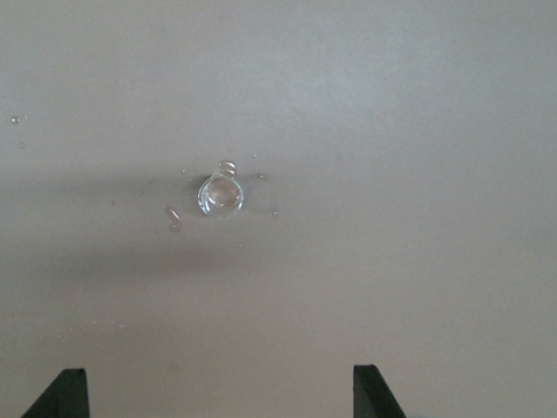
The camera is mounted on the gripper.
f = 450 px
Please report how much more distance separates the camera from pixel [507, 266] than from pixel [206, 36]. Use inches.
approximately 3.3 in
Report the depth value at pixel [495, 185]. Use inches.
approximately 23.2 in
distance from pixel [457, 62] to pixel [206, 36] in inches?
approximately 11.9 in
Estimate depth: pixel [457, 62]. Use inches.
approximately 21.9 in
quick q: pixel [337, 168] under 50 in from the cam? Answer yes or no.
yes
